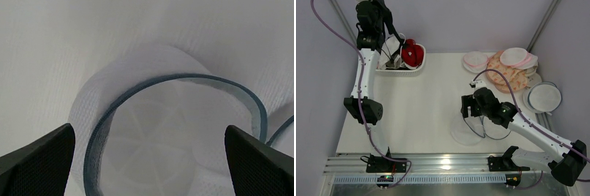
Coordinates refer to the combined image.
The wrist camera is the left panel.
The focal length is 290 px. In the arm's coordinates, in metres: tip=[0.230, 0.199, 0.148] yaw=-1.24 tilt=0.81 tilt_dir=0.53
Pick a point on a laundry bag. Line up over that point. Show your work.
Laundry bag: at (163, 165)
Spot straight below the gripper: (177, 104)
Offset right in the picture ≈ -0.014 m
Offset up in the picture ≈ -0.061 m
Picture right, in the arm's axes = (cos(yaw), sin(yaw)) = (cos(-1.24), sin(-1.24)) = (0.325, -0.946)
Picture up, in the arm's axes = (-sin(yaw), cos(yaw)) = (0.946, 0.325)
Move = offset right · picture right + offset up · picture up = -0.014 · (0.325, -0.946) + (-0.061) · (0.946, 0.325) = (-0.062, -0.007) m
New position = tip + move = (0.230, 0.199) + (-0.062, -0.007) = (0.168, 0.192) m
Length of the move = √((-0.062)² + (-0.007)²) = 0.062 m
Already lined up (within 0.02 m)? 0.062 ≥ 0.02, so no
